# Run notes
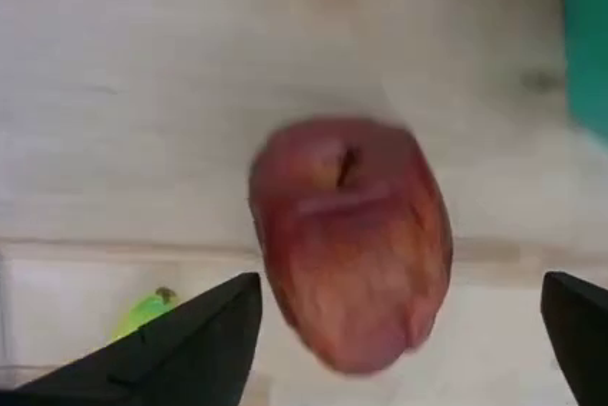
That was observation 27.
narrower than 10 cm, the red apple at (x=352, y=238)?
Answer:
Yes
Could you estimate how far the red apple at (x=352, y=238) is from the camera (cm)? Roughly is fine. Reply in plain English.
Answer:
The distance from the camera to the red apple at (x=352, y=238) is 12 cm.
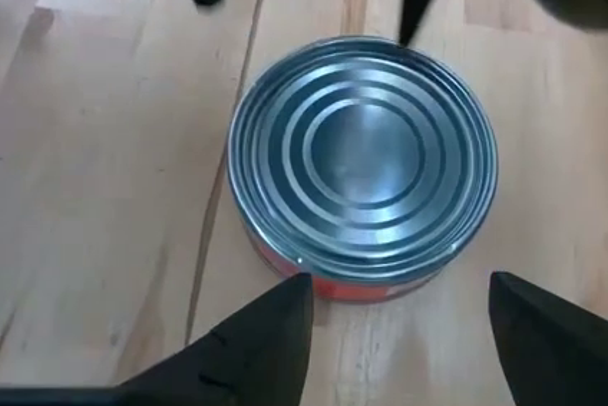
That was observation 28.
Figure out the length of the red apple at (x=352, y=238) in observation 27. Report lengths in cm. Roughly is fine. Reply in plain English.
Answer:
The span of the red apple at (x=352, y=238) in observation 27 along its longest direction is 8 cm.
